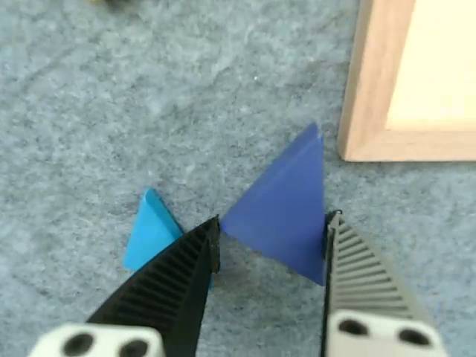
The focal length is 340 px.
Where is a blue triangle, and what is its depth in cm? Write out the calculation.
Pixel: (278, 219)
Edge pixels: (237, 202), (323, 203)
Size in the image = sqrt((323 - 237)^2 + (203 - 202)^2) = 86 px
Real size ≈ 2.8 cm
Depth = focal length * real size / size in the image = 340 * 2.8 / 86 = 11.1 cm
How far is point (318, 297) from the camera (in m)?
0.143
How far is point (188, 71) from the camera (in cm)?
9.1
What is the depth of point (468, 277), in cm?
13.6
